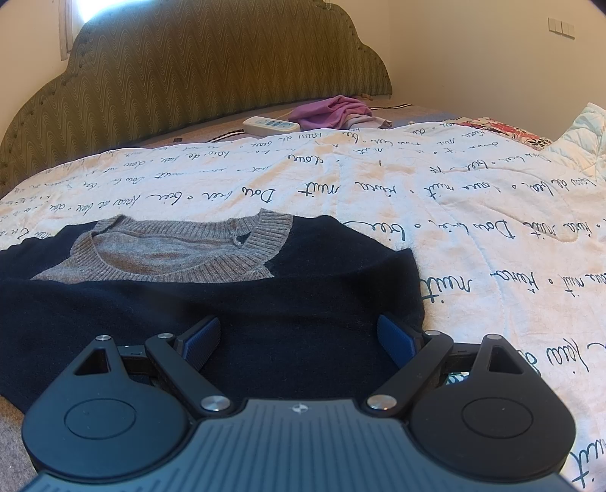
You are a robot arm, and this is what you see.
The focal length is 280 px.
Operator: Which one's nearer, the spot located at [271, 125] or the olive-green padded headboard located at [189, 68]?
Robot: spot located at [271, 125]
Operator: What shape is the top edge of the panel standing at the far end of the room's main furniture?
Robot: Curved and scalloped
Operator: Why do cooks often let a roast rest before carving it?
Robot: Resting helps the meat hold on to its juices when it is cut.
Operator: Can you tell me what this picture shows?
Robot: A two-fingered gripper is in front of a navy top with a grey neckline, lying on a bed with a white cover printed with dark handwriting-style words.
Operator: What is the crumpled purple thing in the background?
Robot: It is a bunched-up piece of cloth.
